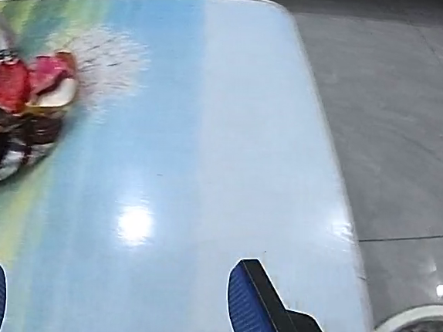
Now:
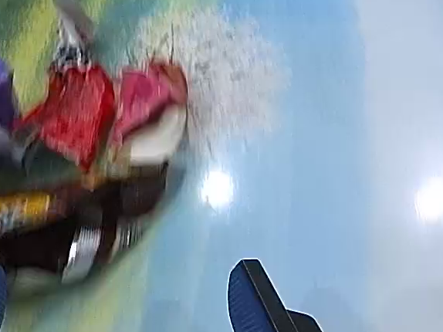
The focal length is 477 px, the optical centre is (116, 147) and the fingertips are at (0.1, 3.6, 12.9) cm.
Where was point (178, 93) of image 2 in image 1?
[70, 68]
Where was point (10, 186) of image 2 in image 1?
out of view
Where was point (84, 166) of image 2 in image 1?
[12, 113]
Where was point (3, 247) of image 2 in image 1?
out of view
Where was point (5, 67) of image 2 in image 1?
out of view
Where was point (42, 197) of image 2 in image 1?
out of view
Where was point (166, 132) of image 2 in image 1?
[63, 91]
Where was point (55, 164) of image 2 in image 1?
out of view
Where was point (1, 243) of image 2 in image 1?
out of view
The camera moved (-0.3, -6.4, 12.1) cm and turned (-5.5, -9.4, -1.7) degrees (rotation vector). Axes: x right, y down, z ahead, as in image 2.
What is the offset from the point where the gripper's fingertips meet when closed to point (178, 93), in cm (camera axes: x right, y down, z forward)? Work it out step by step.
In image 1: (70, 68)
Lens distortion: small
Corrected for the turn = (70, 68) rotated by (5.5, 9.4, 1.7) degrees = (151, 20)
Disparity in y = 20 - 93 = -73 px
Pixels from centre = 20 - 147 = -127 px
Depth = (focal length · move down - pixels from centre · move ahead) / disparity = (477 · (-6.4) - (-127) · 12.1) / (-73) = (-3052.8 - (-1536.7)) / (-73) = -1516.1 / (-73) = 20.8 cm
Right of the camera = (x - centre x) · depth / focal length = (178 - 116) · 20.8 / 477 = 2.7 cm
Down from the camera = (y - centre y) · depth / focal length = (93 - 147) · 20.8 / 477 = -2.4 cm
Offset = (right, down, depth) - fingertips = (2.7, -2.4, 20.8) - (0.1, 3.6, 12.9) = (2.6, -6.0, 7.9) cm
If I closed now, would that point be between the fingertips? no
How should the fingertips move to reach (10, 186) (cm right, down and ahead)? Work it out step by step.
In image 1: out of view, so can't triangulate
Depth ≈ 20.9 cm
Right of the camera = (x - centre x) · depth / focal length = (10 - 116) · 20.9 / 477 = -4.6 cm
Down from the camera = (y - centre y) · depth / focal length = (186 - 147) · 20.9 / 477 = 1.7 cm
Offset = (right, down, depth) - fingertips = (-4.6, 1.7, 20.9) - (0.1, 3.6, 12.9) = (-4.7, -1.9, 8.0) cm
If I closed now, would that point be between the fingertips? no
